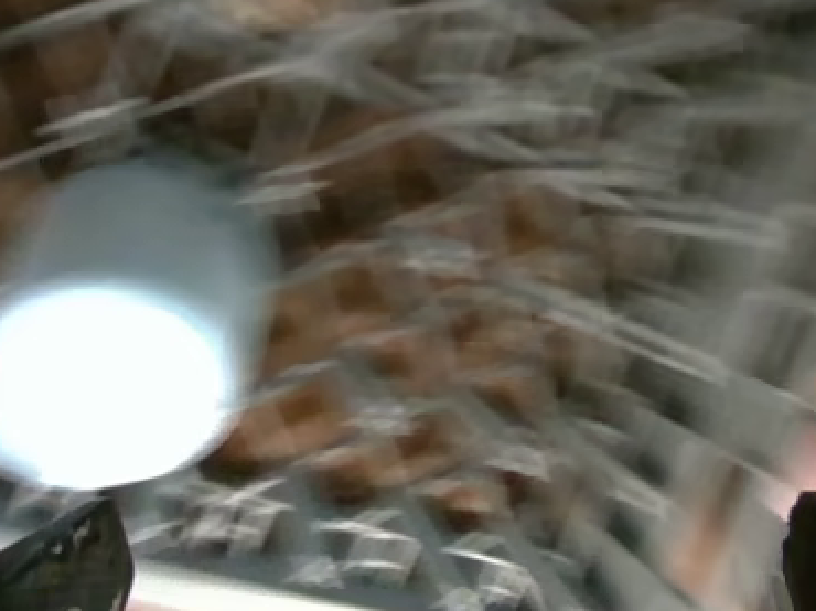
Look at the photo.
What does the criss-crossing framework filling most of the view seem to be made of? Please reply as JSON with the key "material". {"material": "probably metal wire or plastic, too blurry to be certain"}
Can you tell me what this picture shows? It is a blurry close view of a grey, lattice-like rack with brown showing through its gaps, a rounded object with a glaring white face on the left, and dark gripper tips at the lower corners.
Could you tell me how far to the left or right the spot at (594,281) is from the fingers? Right: 0.06 m
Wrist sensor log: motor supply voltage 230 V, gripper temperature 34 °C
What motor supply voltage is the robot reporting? The motor supply voltage is 230 V.
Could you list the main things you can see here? A grey, lattice-like rack, a rounded object with a bright white face, brownish areas, dark gripper tips
